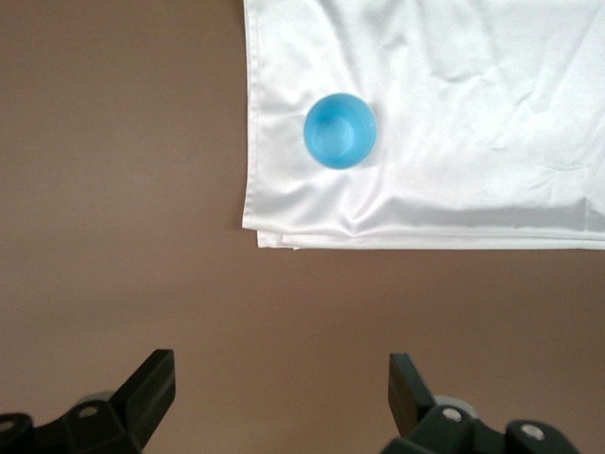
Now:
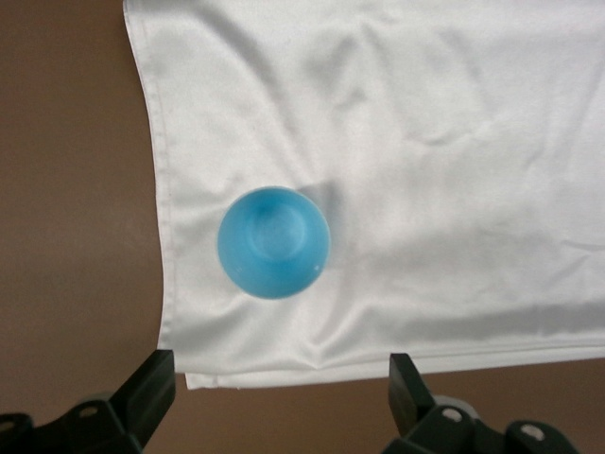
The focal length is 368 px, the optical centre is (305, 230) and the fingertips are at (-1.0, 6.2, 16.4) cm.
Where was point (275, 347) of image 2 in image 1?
[325, 218]
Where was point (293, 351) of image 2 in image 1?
[337, 222]
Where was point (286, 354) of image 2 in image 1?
[332, 224]
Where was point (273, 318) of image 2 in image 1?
[325, 197]
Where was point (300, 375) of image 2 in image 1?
[340, 241]
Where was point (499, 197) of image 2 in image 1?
[496, 125]
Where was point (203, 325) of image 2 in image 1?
[275, 199]
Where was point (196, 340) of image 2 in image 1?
[269, 207]
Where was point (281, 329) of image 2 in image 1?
[330, 206]
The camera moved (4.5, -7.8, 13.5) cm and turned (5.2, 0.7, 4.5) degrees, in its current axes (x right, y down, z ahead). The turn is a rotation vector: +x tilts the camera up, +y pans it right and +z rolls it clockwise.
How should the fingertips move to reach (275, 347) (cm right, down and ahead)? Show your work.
Match in image 1: (325, 218)
Lens distortion: small
Without the rotation = (325, 218) rotated by (-5.2, -0.7, -4.5) degrees = (321, 250)
Shift in y = 250 - 347 = -97 px
Pixels from centre = 250 - 230 = 20 px
Depth = (focal length × move down - pixels from centre × move ahead) / shift = (368 × (-7.8) - 20 × 13.5) / (-97) = (-2870.4 - 270) / (-97) = -3140.4 / (-97) = 32.4 cm
Right of the camera = (x - centre x) × depth / focal length = (275 - 305) × 32.4 / 368 = -2.6 cm
Down from the camera = (y - centre y) × depth / focal length = (347 - 230) × 32.4 / 368 = 10.3 cm
From the fingertips = (right, down, depth) - fingertips = (-2.6, 10.3, 32.4) - (-1.0, 6.2, 16.4) = (-1.6, 4.1, 16.0) cm
Between the fingers? no
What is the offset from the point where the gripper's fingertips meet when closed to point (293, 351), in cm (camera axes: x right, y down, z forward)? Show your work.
Match in image 1: (337, 222)
Lens distortion: small
Without the rotation = (337, 222) rotated by (-5.2, -0.7, -4.5) degrees = (333, 253)
Shift in y = 253 - 351 = -98 px
Pixels from centre = 253 - 230 = 23 px
Depth = (focal length × move down - pixels from centre × move ahead) / shift = (368 × (-7.8) - 23 × 13.5) / (-98) = (-2870.4 - 310.5) / (-98) = -3180.9 / (-98) = 32.5 cm
Right of the camera = (x - centre x) × depth / focal length = (293 - 305) × 32.5 / 368 = -1.1 cm
Down from the camera = (y - centre y) × depth / focal length = (351 - 230) × 32.5 / 368 = 10.7 cm
From the fingertips = (right, down, depth) - fingertips = (-1.1, 10.7, 32.5) - (-1.0, 6.2, 16.4) = (-0.1, 4.5, 16.1) cm
Between the fingers? no
